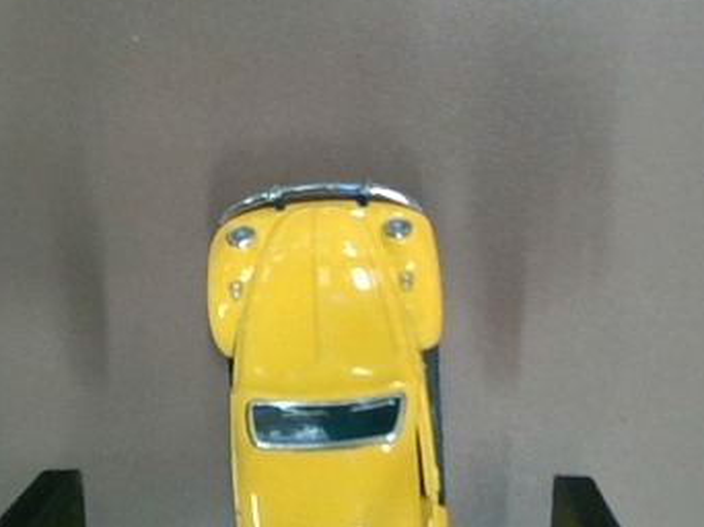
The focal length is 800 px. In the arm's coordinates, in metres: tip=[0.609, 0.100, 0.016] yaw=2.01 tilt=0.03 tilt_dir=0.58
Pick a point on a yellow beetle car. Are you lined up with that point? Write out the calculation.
Yellow beetle car: at (324, 272)
Going straight down, the gripper lands at: (325, 492)
Gap right in the image: about 0.001 m
Gap up in the image: about 0.050 m
Image right, in the arm's axes = (cos(yaw), sin(yaw)) = (cos(2.01), sin(2.01)) = (-0.425, 0.905)
Image up, in the arm's axes = (-sin(yaw), cos(yaw)) = (-0.905, -0.425)
Move = gap right * image right + gap up * image up = 0.001 * (-0.425, 0.905) + 0.050 * (-0.905, -0.425) = (-0.046, -0.020) m
Target = tip + move = (0.609, 0.100) + (-0.046, -0.020) = (0.563, 0.080) m
Length of the move = sqrt((-0.046)^2 + (-0.020)^2) = 0.050 m
Lined up (within 0.02 m)? 0.050 >= 0.02, so no
